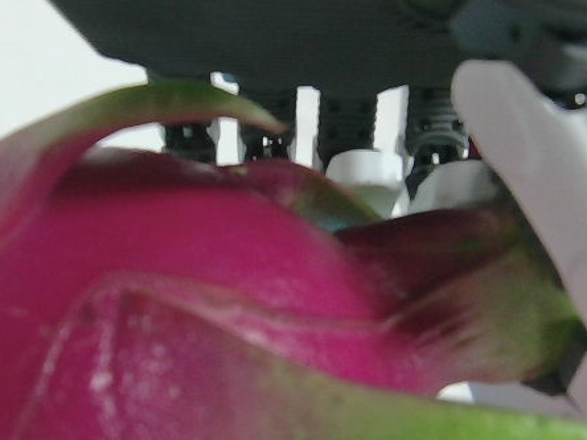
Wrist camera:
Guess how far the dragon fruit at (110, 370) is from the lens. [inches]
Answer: 2.6in
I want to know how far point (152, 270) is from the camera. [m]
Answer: 0.073m
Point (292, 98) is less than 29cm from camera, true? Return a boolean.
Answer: true
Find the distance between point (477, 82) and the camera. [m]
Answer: 0.079m
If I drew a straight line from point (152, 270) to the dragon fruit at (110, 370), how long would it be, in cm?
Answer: 1.3cm
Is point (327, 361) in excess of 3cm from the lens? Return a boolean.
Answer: true
